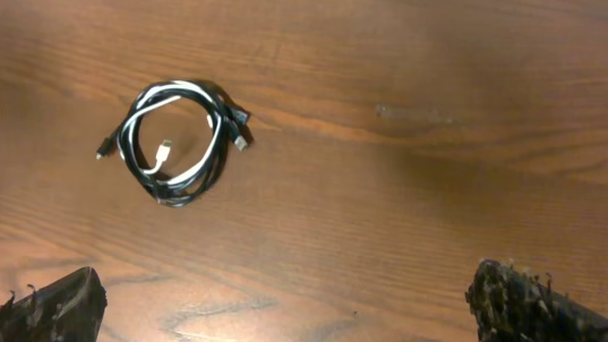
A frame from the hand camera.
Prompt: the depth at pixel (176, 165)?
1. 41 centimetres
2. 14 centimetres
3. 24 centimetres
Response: 1.

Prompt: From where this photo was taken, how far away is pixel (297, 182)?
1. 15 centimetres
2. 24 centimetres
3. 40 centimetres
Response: 3.

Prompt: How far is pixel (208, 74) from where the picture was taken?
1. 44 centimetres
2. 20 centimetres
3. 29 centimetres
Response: 1.

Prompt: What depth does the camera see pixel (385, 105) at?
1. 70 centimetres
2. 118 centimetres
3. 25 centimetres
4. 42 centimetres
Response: 4.

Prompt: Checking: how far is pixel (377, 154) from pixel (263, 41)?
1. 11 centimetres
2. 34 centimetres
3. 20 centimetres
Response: 3.

